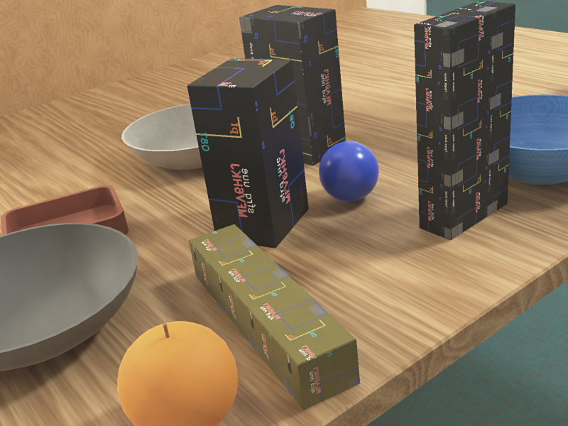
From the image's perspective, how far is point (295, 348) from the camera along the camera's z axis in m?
0.462

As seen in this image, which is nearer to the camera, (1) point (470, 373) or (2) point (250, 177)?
(2) point (250, 177)

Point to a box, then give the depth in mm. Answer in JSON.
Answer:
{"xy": [310, 65], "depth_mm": 771}

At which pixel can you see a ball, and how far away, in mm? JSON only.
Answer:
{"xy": [348, 171], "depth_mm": 688}

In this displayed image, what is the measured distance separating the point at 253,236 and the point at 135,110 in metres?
0.505

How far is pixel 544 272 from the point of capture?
22.72 inches

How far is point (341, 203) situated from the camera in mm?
726

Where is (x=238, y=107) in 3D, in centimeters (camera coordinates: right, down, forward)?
(-4.0, -9.2, 60.0)

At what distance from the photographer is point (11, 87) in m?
1.139

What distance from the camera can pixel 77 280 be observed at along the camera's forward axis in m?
0.634

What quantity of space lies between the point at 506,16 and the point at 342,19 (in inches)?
36.29

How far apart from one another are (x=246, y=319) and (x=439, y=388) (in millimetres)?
1205

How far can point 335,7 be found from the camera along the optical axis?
4.952 feet

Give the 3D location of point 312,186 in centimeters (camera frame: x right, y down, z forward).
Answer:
(3.2, -3.0, 77.1)

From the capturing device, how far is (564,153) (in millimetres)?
646

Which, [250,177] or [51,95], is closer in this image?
[250,177]

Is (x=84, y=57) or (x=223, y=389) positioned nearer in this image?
(x=223, y=389)

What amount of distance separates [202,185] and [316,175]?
13.4cm

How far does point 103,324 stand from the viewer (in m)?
0.537
